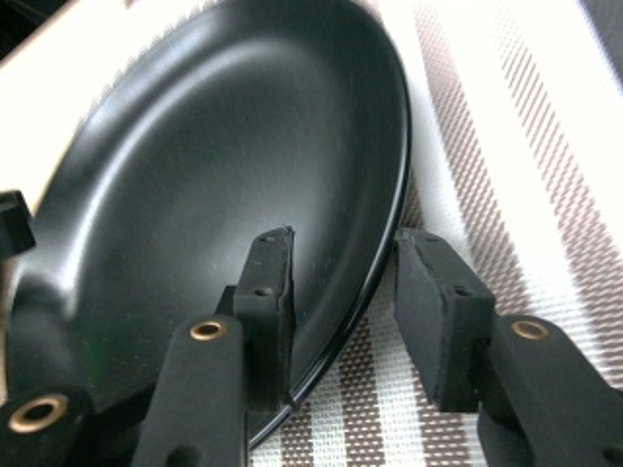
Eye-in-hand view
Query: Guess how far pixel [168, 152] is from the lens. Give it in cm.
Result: 21.5 cm.
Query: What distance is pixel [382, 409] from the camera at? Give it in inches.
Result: 4.7 in.
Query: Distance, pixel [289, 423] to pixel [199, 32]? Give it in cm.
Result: 18.6 cm.
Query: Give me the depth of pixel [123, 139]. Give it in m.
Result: 0.234 m.
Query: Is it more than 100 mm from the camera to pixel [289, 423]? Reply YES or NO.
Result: YES.
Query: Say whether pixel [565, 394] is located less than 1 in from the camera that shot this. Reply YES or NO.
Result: NO.
